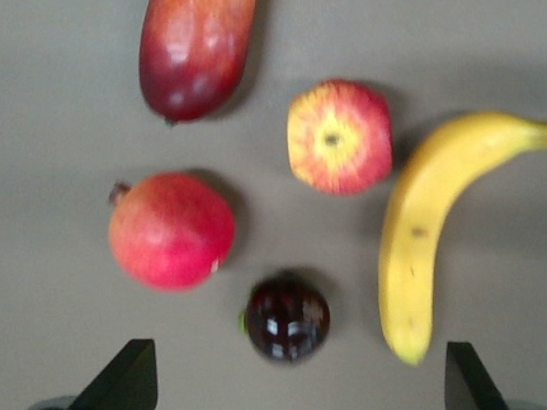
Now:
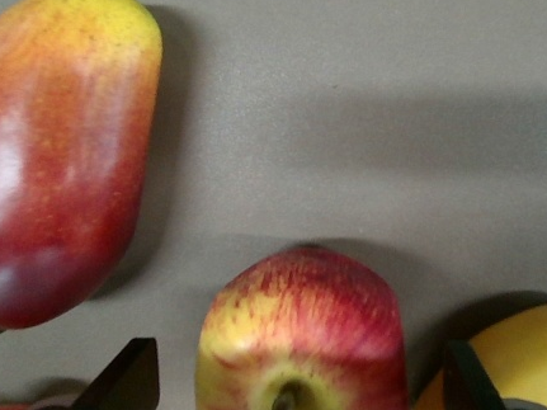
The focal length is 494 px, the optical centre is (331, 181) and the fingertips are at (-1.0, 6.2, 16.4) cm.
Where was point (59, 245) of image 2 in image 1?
[210, 73]
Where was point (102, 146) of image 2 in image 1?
[233, 19]
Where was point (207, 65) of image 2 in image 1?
out of view
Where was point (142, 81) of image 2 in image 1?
out of view
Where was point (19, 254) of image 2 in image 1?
[191, 77]
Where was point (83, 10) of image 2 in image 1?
out of view
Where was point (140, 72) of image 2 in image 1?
out of view
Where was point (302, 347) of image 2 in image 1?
[340, 110]
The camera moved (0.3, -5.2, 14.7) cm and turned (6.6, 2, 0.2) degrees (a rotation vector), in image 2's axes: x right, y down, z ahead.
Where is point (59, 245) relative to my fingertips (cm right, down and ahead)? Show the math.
Match in image 1: (210, 73)
Lens distortion: small
Without the rotation = (210, 73) rotated by (-6.6, -2, -0.2) degrees = (194, 131)
Shift in x = 194 - 59 = 135 px
Pixels from centre = 194 - 331 = -137 px
Depth = (focal length * move right - pixels from centre * move ahead) / shift = (494 * 0.3 - (-137) * 14.7) / 135 = (148.2 - (-2013.9)) / 135 = 2162.1 / 135 = 16.0 cm
Right of the camera = (x - centre x) * depth / focal length = (59 - 331) * 16.0 / 494 = -8.8 cm
Down from the camera = (y - centre y) * depth / focal length = (245 - 181) * 16.0 / 494 = 2.1 cm
Offset = (right, down, depth) - fingertips = (-8.8, 2.1, 16.0) - (-1.0, 6.2, 16.4) = (-7.8, -4.1, -0.4) cm
Is that point where the fingertips would close? no
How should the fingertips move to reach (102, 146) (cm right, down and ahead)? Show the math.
Match in image 1: (233, 19)
Lens distortion: small
Without the rotation = (233, 19) rotated by (-6.6, -2, -0.2) degrees = (218, 79)
Shift in x = 218 - 102 = 116 px
Pixels from centre = 218 - 331 = -113 px
Depth = (focal length * move right - pixels from centre * move ahead) / shift = (494 * 0.3 - (-113) * 14.7) / 116 = (148.2 - (-1661.1)) / 116 = 1809.3 / 116 = 15.6 cm
Right of the camera = (x - centre x) * depth / focal length = (102 - 331) * 15.6 / 494 = -7.2 cm
Down from the camera = (y - centre y) * depth / focal length = (146 - 181) * 15.6 / 494 = -1.1 cm
Offset = (right, down, depth) - fingertips = (-7.2, -1.1, 15.6) - (-1.0, 6.2, 16.4) = (-6.2, -7.3, -0.8) cm
Is that point where the fingertips would close? no
